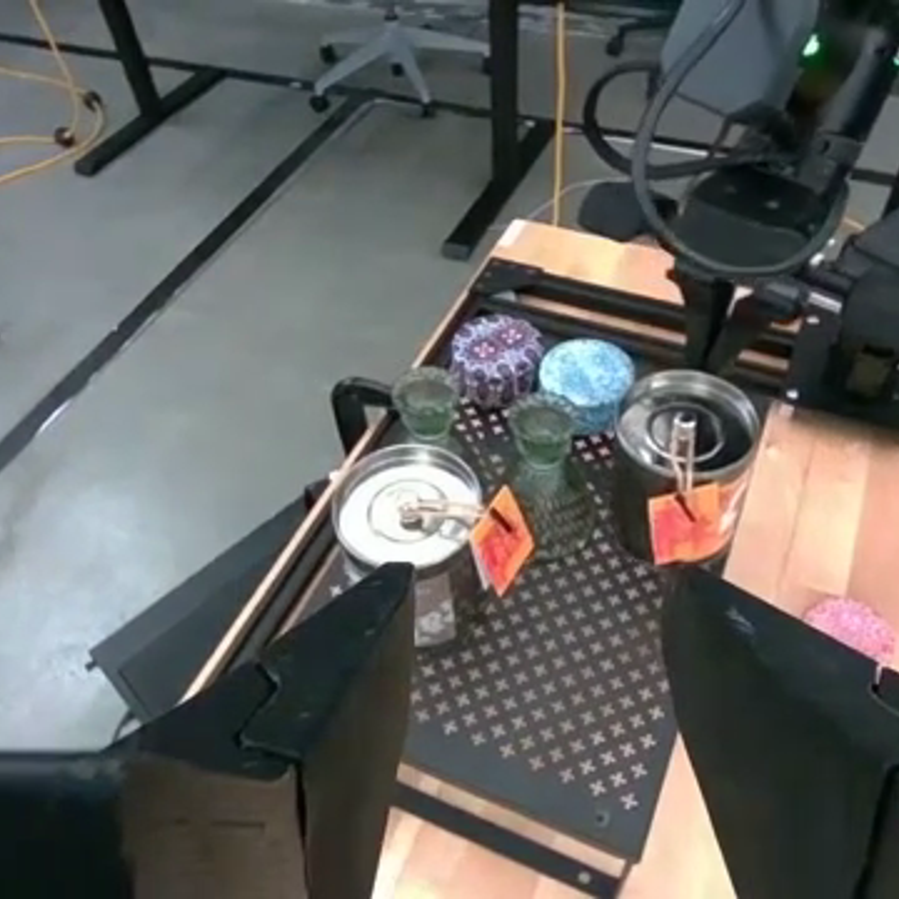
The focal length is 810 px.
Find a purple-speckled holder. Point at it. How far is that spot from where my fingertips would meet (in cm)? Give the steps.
Where the fingertips would meet: pixel (536, 599), depth ≈ 11.0 cm
Purple-speckled holder: pixel (495, 350), depth ≈ 54.3 cm
Ahead = object depth − fingertip depth = 54.3 − 11.0 = 43.3 cm
Right of the fingertips ≈ 1.3 cm
Down from the fingertips ≈ -9.1 cm
Straight-line distance = √(ahead² + right² + down²) = √(43.3² + 1.3² + (-9.1)²) = 44.3 cm
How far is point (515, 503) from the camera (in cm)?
41.6
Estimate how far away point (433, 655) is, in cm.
44.6
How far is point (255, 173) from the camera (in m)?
2.626
